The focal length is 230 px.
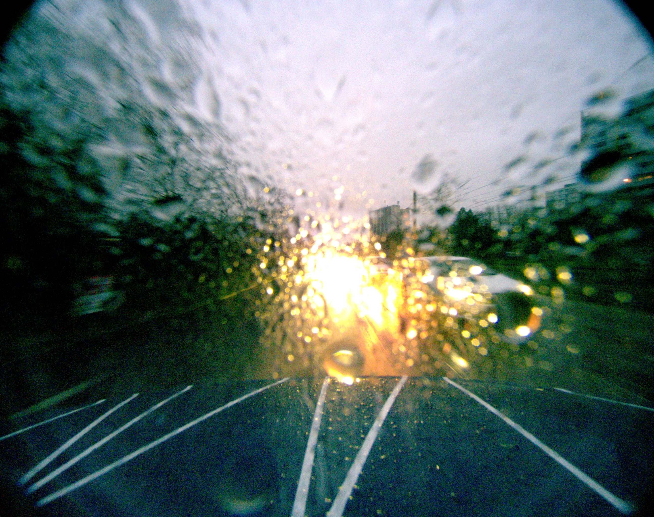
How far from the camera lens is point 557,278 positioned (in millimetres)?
14543

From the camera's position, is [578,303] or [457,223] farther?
[457,223]

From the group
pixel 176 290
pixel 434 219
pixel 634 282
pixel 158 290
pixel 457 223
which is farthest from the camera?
pixel 457 223

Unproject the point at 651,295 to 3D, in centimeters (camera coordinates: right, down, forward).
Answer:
(1163, 123, 826)

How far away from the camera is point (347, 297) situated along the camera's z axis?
9.64 meters

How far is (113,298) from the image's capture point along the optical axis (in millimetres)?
5680

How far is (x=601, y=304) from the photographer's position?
651 cm

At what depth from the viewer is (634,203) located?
37.9 meters

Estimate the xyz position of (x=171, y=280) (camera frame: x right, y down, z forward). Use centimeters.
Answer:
(-835, 101, 1226)

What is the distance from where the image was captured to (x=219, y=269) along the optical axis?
60.2 ft

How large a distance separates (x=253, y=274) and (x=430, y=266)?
680 inches

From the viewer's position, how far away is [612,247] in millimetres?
33235

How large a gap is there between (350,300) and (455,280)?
4383 millimetres

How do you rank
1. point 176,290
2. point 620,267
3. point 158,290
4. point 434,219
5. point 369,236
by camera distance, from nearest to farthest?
1. point 158,290
2. point 176,290
3. point 434,219
4. point 620,267
5. point 369,236

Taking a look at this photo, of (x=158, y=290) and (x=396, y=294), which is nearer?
(x=396, y=294)

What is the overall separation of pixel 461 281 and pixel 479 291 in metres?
0.73

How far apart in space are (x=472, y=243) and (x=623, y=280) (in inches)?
2103

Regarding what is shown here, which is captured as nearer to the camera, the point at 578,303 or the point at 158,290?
the point at 578,303

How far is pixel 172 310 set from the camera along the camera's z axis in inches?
296

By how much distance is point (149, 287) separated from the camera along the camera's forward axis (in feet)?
33.6

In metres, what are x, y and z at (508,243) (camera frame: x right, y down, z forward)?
(37.44, -3.68, 47.76)

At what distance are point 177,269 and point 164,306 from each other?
6.49m

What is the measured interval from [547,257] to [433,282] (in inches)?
1773
